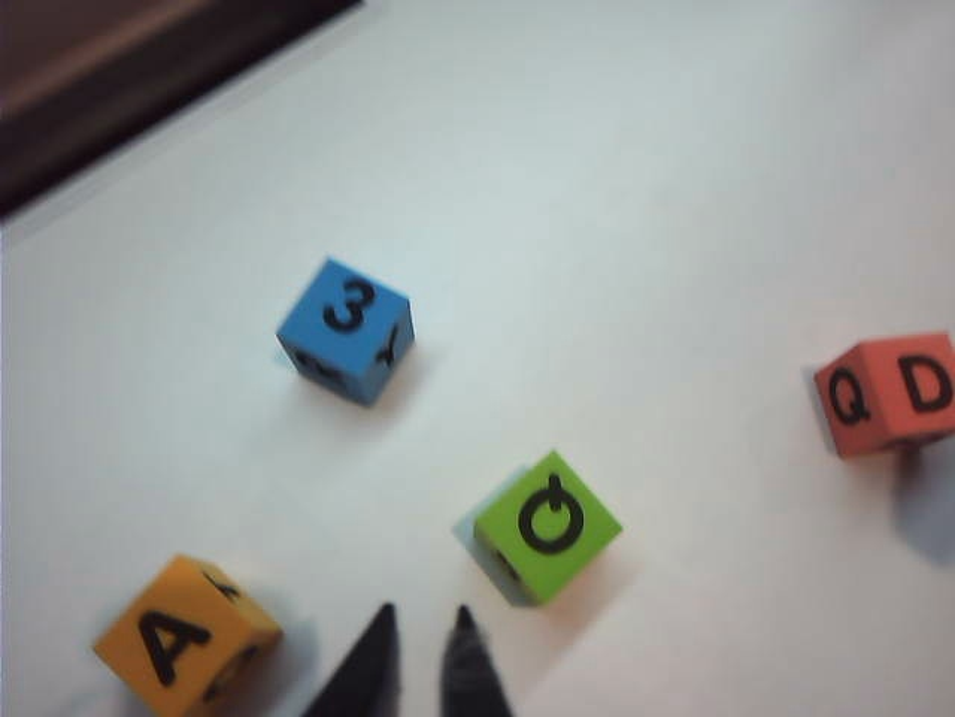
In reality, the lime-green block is 5.3 centimeters wide.
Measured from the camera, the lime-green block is 31.8 centimeters away.
